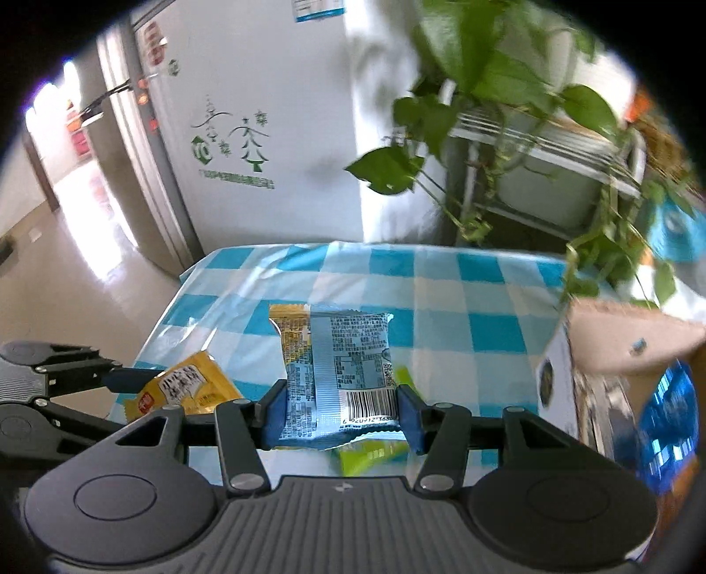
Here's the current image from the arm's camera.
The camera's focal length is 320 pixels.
| depth of the blue packet located at (x=338, y=375) | 13.6 centimetres |
| depth of the spot at (x=301, y=96) | 31.9 centimetres |
| depth of the spot at (x=305, y=300) | 35.0 centimetres |
| depth of the green snack packet located at (x=369, y=455) | 20.5 centimetres |
